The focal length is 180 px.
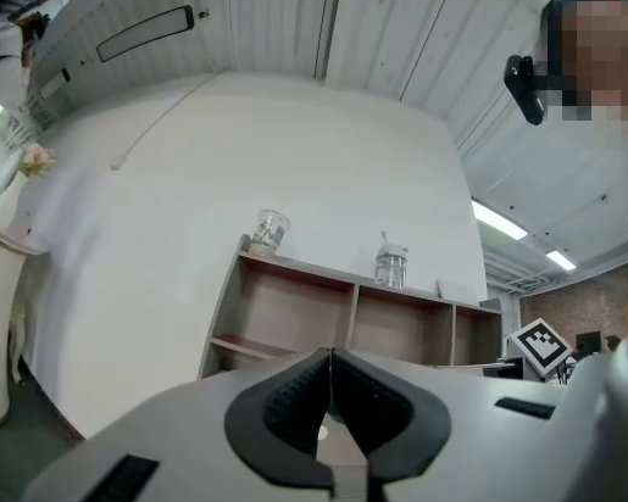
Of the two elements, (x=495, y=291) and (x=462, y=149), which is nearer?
(x=462, y=149)

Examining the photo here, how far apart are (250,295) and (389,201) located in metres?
0.644

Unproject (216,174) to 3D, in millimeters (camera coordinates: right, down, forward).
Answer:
(-411, -321, 709)

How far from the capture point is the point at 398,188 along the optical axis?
30.32 inches

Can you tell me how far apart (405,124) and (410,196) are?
0.704 metres

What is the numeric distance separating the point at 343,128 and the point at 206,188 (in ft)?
2.489

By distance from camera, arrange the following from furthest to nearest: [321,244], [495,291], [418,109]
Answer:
[495,291], [418,109], [321,244]

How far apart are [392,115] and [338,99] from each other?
38.7cm

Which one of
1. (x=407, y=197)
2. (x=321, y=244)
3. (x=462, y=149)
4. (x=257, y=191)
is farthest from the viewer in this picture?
(x=462, y=149)

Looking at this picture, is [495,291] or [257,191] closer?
[257,191]

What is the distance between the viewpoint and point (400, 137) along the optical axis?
3.141 ft

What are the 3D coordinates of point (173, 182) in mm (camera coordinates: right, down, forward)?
(-611, -304, 686)

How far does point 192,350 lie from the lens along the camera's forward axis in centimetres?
45.7

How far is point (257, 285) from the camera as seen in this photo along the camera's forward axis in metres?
0.544

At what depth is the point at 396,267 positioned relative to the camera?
19.82 inches

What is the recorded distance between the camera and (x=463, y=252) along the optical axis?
0.673 meters

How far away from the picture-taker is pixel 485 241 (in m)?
2.398

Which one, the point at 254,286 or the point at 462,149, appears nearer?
the point at 254,286

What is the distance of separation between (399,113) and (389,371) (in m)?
1.593

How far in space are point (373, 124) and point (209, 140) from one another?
92.3cm

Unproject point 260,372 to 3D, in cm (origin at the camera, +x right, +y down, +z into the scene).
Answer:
(-2.6, 5.7, 7.6)

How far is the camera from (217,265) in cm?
56.5

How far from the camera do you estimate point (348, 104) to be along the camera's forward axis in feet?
3.446
